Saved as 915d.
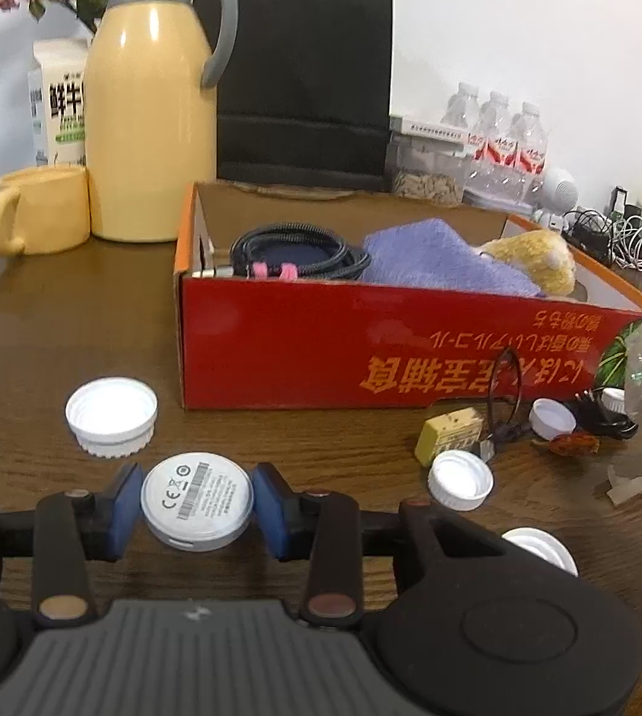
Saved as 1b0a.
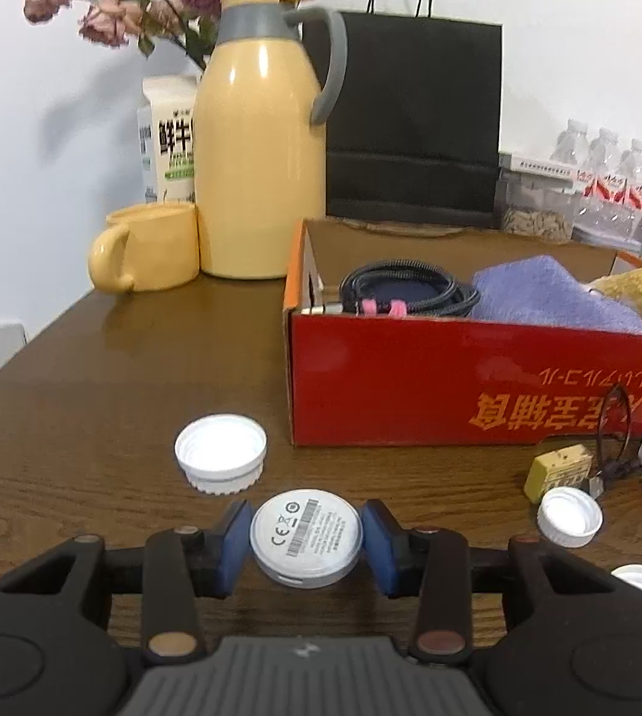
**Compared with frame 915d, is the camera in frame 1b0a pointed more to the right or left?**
Left

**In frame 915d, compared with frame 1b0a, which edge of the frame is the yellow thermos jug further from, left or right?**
Right

